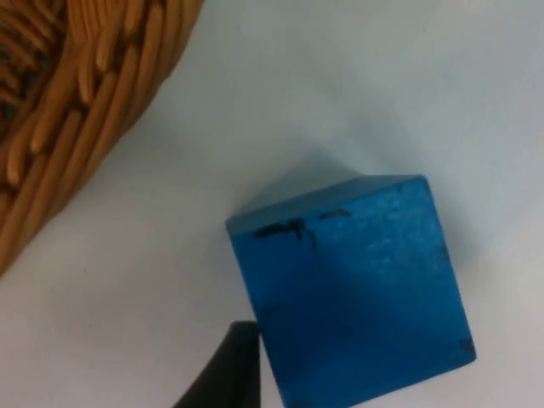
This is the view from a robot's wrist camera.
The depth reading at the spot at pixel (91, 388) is 0.17 m.
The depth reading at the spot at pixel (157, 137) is 0.17 m.
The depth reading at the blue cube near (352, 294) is 0.13 m.
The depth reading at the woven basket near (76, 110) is 0.10 m.
